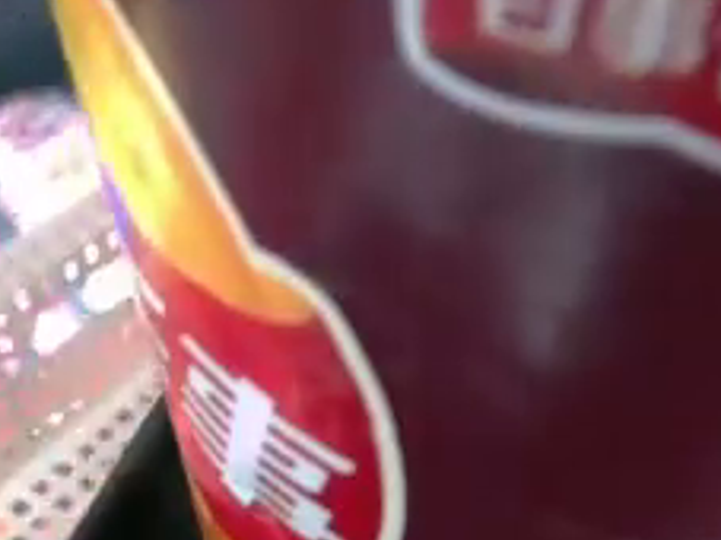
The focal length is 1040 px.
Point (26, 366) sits 38 centimetres from the camera.
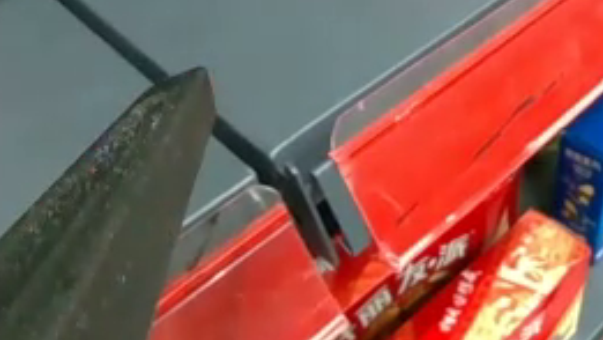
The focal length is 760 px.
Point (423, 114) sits 21 centimetres from the camera.
